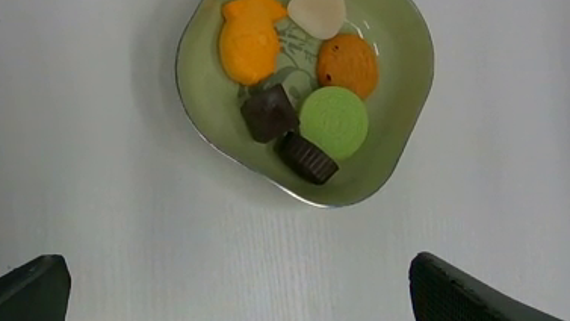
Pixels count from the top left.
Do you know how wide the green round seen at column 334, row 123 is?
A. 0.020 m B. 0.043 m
B
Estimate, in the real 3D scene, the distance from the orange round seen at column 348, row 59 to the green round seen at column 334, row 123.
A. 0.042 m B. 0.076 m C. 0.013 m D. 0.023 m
A
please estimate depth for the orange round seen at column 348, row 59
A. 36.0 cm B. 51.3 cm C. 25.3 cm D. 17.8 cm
A
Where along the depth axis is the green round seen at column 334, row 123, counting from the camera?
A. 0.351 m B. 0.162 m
A
